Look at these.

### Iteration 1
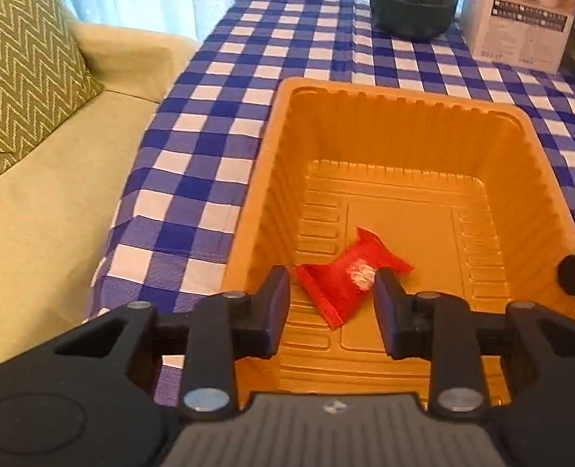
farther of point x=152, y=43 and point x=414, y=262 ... point x=152, y=43
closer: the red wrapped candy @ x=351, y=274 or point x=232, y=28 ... red wrapped candy @ x=351, y=274

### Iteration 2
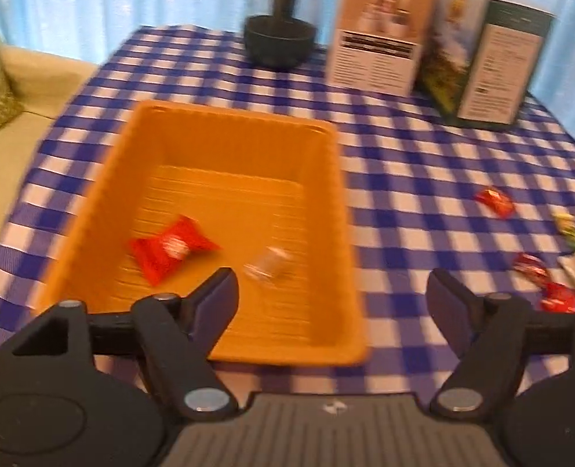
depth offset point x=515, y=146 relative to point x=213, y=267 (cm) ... 20.7
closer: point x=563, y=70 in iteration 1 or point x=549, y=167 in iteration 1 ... point x=549, y=167 in iteration 1
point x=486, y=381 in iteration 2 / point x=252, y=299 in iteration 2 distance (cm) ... 29.9
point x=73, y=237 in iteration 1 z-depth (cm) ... 75.4
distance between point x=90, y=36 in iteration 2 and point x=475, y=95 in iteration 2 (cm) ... 103.5
